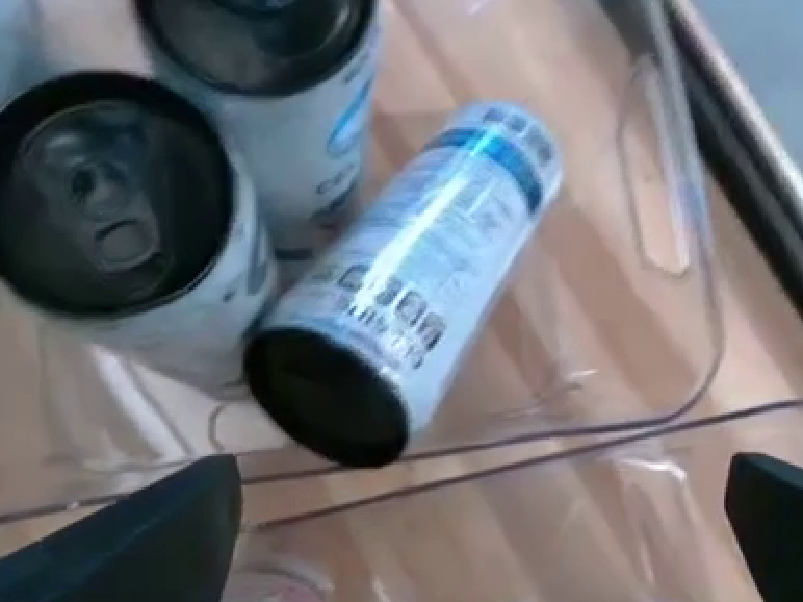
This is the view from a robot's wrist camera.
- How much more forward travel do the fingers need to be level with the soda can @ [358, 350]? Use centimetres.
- 7.4 centimetres
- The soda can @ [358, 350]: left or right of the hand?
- left
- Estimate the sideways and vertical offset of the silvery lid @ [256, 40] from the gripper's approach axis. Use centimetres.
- left: 4.8 centimetres, then up: 7.0 centimetres
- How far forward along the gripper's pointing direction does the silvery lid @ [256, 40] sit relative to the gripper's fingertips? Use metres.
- 0.068 metres
